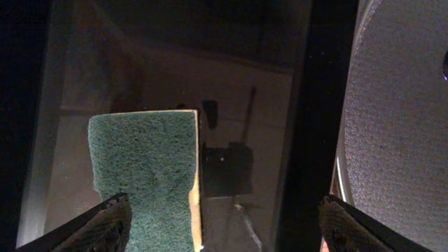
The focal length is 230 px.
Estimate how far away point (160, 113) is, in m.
0.115
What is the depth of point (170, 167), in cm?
11.4
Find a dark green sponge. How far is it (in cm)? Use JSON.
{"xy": [142, 142], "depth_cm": 11.3}
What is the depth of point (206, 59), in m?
0.155
